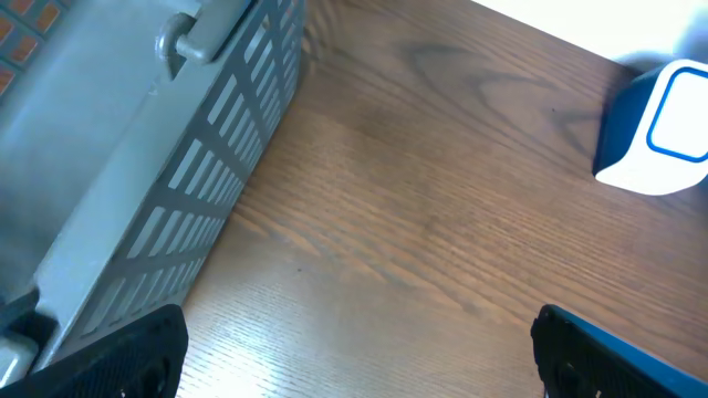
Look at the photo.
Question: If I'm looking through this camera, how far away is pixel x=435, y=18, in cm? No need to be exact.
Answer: ~43 cm

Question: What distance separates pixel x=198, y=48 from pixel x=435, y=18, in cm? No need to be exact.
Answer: ~35 cm

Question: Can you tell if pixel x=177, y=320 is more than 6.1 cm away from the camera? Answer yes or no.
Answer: yes

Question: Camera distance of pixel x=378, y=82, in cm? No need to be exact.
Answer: ~41 cm

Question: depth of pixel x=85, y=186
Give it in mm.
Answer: ~361 mm

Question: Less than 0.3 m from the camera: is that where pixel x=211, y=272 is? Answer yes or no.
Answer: no

